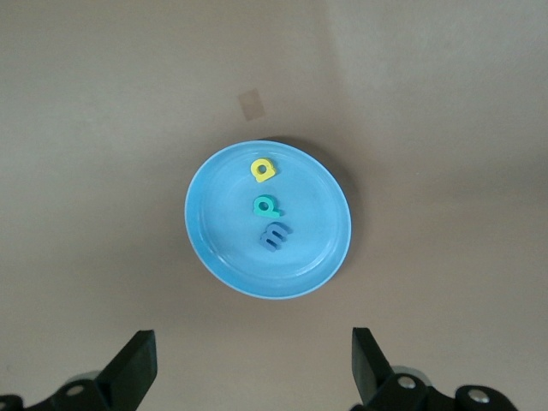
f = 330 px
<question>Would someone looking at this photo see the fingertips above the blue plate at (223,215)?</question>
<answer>No.</answer>
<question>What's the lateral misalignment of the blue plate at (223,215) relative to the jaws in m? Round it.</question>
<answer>My estimate is 0.05 m left.</answer>
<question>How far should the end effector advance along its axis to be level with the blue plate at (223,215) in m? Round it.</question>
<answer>0.25 m from the fingertips.</answer>
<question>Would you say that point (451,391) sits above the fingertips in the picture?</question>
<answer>No.</answer>
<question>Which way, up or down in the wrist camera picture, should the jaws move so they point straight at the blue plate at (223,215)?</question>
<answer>Looks like up.</answer>
